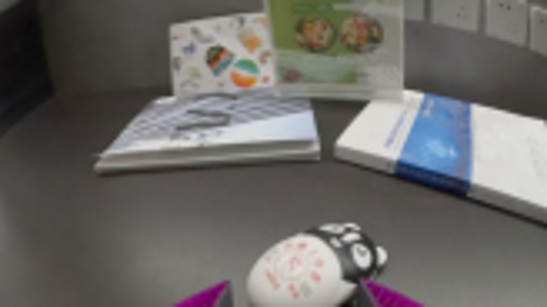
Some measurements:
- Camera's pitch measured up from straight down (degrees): 59
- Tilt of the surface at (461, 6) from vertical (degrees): 1
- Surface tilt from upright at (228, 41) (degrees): 15
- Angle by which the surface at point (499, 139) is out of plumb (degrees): 87
